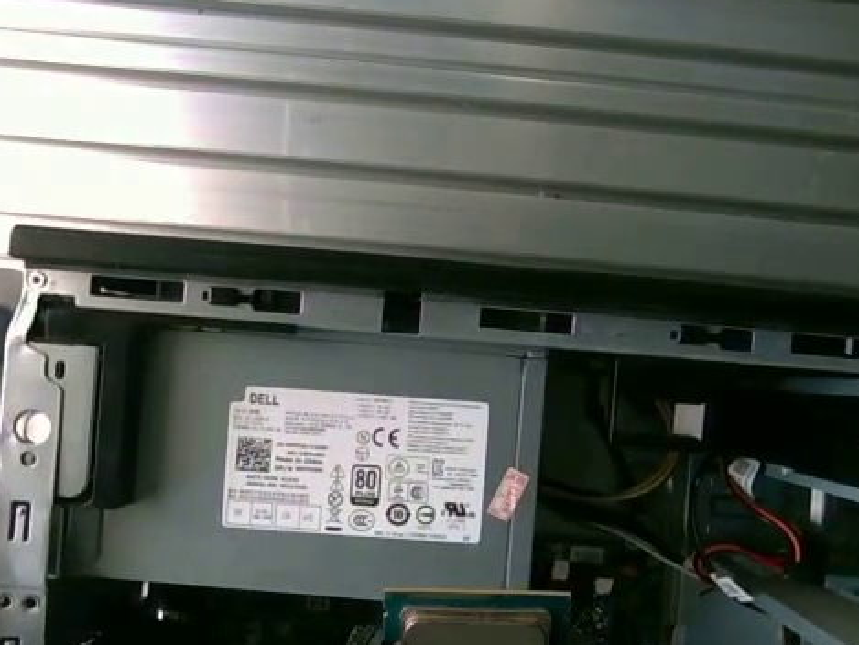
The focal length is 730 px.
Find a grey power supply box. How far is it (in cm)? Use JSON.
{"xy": [319, 466], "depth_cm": 21.7}
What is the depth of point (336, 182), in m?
0.376
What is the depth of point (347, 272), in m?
0.206
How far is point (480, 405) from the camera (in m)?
0.218
